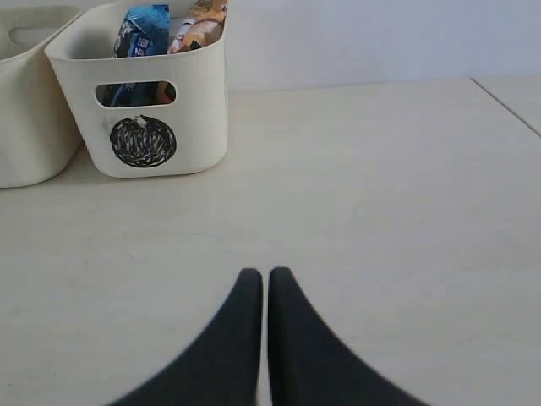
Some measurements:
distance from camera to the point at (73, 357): 0.30 m
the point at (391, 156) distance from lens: 0.50 m
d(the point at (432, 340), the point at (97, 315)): 0.25 m
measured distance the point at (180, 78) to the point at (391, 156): 0.26 m
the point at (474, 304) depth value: 0.32 m
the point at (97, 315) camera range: 0.33 m
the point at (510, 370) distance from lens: 0.28 m
